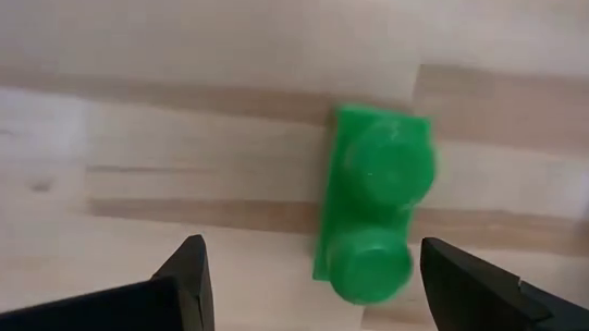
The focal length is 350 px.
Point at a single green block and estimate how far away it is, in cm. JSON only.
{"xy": [373, 207], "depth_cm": 10.8}
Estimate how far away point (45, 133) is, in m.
0.125
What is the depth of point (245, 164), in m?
0.134
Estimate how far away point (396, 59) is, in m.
0.128
